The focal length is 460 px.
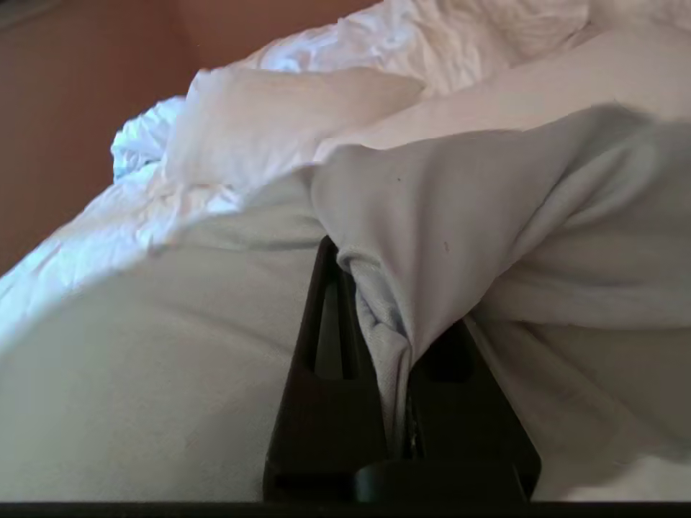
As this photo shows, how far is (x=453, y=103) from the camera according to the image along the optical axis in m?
0.765

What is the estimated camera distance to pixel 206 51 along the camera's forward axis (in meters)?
2.733

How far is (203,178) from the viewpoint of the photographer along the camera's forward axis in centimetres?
121.0

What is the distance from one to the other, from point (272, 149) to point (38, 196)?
157.6cm

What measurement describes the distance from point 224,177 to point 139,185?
42.6 centimetres

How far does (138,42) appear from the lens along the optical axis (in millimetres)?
2452

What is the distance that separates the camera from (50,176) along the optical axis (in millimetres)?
2078

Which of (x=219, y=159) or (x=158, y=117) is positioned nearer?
(x=219, y=159)

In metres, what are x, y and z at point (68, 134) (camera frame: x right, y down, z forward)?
(-1.305, -0.587, 2.146)

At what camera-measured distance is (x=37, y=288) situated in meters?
1.101

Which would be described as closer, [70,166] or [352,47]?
[352,47]

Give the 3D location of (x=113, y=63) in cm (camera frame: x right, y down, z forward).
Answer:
(-118.6, -99.8, 233.5)

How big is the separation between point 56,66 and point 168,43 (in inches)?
27.65

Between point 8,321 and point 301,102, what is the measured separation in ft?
2.703

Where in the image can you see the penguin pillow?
[489, 209]

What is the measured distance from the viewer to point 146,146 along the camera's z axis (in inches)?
58.61

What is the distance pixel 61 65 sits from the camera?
2113 mm
